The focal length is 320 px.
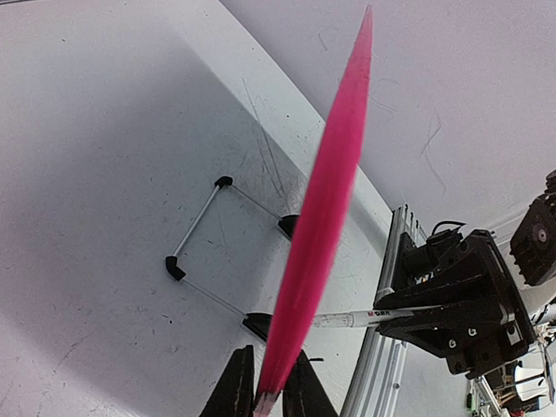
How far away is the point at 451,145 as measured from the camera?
2.141ft

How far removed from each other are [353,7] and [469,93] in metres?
0.319

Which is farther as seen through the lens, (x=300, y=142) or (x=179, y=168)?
(x=300, y=142)

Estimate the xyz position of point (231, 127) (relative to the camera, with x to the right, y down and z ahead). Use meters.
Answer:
(-0.069, -0.122, 0.463)

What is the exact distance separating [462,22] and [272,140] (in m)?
0.482

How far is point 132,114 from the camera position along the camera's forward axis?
34.1cm

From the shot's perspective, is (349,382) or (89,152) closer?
(89,152)

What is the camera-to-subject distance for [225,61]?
0.540m

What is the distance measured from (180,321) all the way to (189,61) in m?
0.396

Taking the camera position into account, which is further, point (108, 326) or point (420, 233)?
point (420, 233)

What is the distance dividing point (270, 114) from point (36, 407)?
1.763 feet

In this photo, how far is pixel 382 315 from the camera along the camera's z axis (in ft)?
0.584

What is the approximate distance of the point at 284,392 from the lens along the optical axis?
0.069m

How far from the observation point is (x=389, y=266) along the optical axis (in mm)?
607

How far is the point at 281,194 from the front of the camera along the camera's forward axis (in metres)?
0.472

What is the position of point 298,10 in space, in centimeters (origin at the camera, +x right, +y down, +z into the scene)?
(4.9, -45.9, 64.0)

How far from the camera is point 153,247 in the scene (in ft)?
0.959
